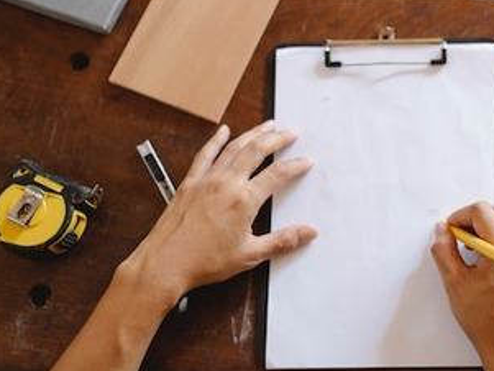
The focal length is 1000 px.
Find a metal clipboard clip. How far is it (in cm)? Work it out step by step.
Position in the image: (386, 51)
Edge pixels: (325, 53), (445, 50)
Size in pixels = √((445 - 325)² + (53 - 50)²) = 120 px
True size ≈ 11.4 cm
Distance = focal length × true size / size in pixels = 1000 × 11.4 / 120 = 95.0 cm
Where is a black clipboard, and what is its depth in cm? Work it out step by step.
Position in the image: (381, 197)
Edge pixels: (338, 368), (417, 40)
Size in pixels = √((417 - 338)² + (368 - 40)²) = 337 px
True size ≈ 30.8 cm
Distance = focal length × true size / size in pixels = 1000 × 30.8 / 337 = 91.4 cm
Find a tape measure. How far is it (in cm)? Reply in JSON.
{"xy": [41, 210], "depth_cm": 87.7}
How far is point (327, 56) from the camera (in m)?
0.946
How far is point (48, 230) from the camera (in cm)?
87.2
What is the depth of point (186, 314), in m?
0.884
